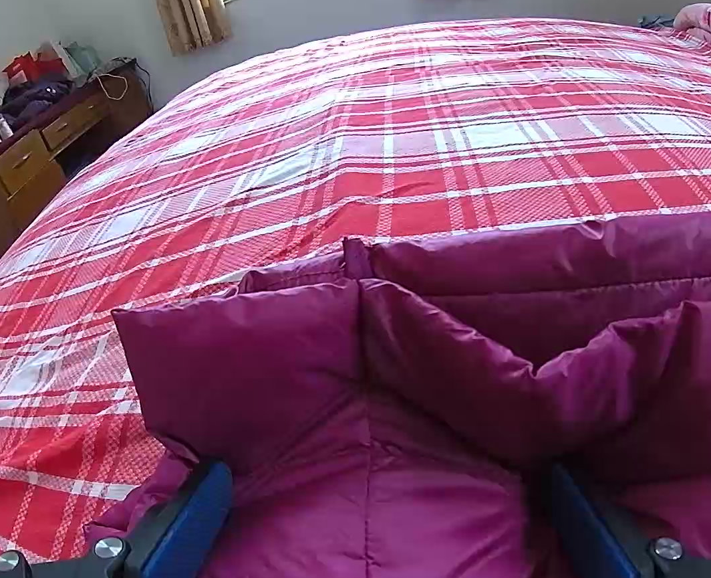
Taking depth into account, what's the distance between the bed seen at column 415, row 120 and the surface at column 254, row 409? No need to be exact.
about 31 centimetres

Taking depth into account, what's the distance between the surface at column 93, row 359 and the surface at column 407, row 83? No need to be exact.
about 44 centimetres

Taking depth into account, what's the distance between the surface at column 400, row 132 and the surface at column 405, row 555? No need to be exact.
about 32 centimetres

